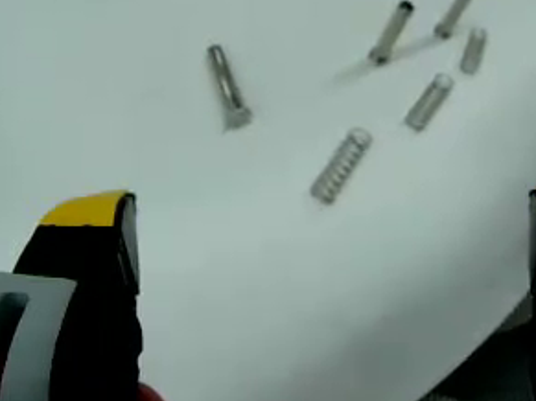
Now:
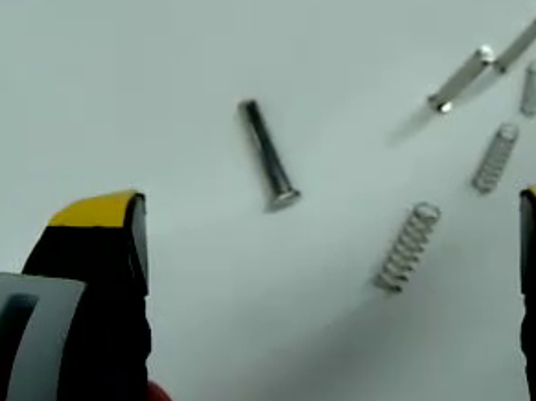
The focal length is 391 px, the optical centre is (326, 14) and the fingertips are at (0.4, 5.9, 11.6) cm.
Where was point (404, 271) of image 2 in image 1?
[338, 186]
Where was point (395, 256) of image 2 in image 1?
[331, 173]
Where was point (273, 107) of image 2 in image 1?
[235, 52]
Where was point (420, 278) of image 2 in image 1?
[354, 193]
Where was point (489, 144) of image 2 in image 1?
[424, 91]
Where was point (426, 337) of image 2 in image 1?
[358, 247]
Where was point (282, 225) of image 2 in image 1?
[237, 139]
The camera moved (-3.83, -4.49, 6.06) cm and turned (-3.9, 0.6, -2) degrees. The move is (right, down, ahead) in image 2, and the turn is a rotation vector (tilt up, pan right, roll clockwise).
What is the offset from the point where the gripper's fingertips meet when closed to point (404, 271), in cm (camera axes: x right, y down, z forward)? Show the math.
Match in image 1: (338, 186)
Lens distortion: too large to triangulate
Depth by eye ≈ 16.4 cm
Right of the camera ≈ 3.9 cm
Down from the camera ≈ 13.0 cm
Offset = (right, down, depth) - fingertips = (3.9, 13.0, 16.4) - (0.4, 5.9, 11.6) = (3.5, 7.1, 4.8) cm
Between the fingers? no
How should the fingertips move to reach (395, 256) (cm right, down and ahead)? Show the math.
Match in image 1: (331, 173)
Lens distortion: too large to triangulate
Depth by eye ≈ 17.0 cm
Right of the camera ≈ 3.5 cm
Down from the camera ≈ 12.4 cm
Offset = (right, down, depth) - fingertips = (3.5, 12.4, 17.0) - (0.4, 5.9, 11.6) = (3.1, 6.5, 5.4) cm
Between the fingers? no
